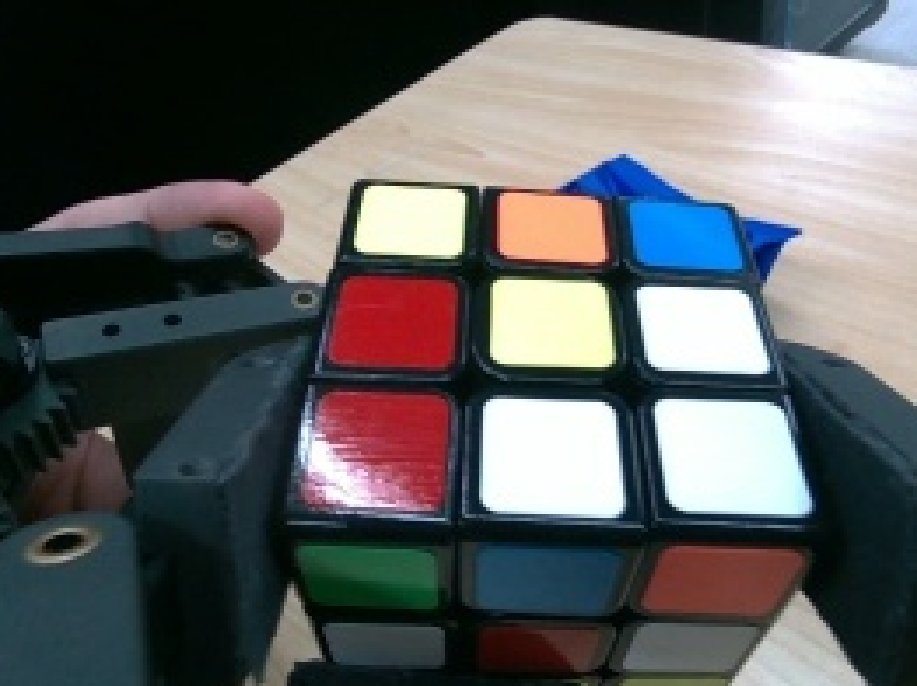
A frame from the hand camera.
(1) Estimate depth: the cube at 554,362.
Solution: 8.3 centimetres
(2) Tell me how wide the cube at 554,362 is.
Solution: 5.2 centimetres
